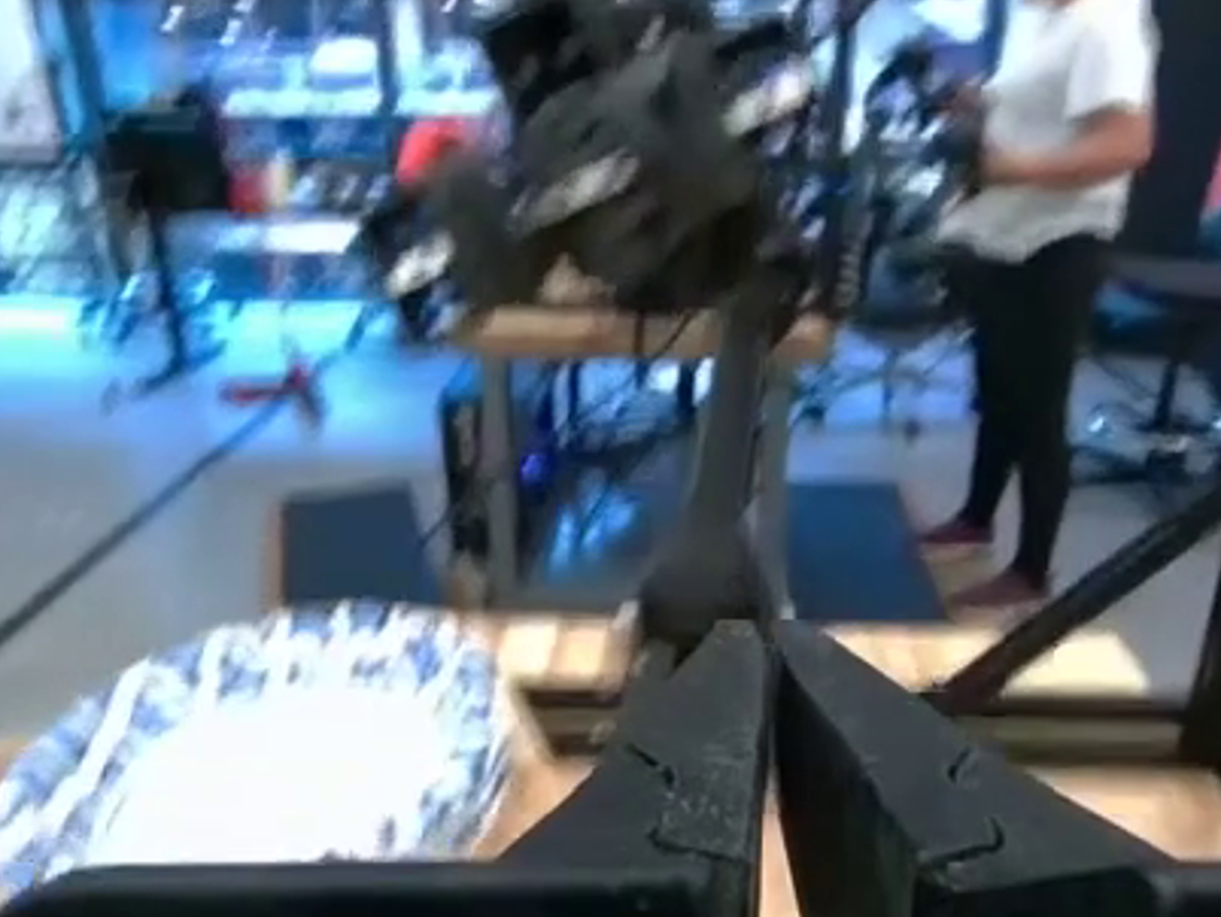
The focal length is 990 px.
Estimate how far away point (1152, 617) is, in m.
2.564
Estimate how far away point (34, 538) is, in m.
2.826
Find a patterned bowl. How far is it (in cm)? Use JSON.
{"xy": [296, 742], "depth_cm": 43.5}
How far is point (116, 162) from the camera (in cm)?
396.1
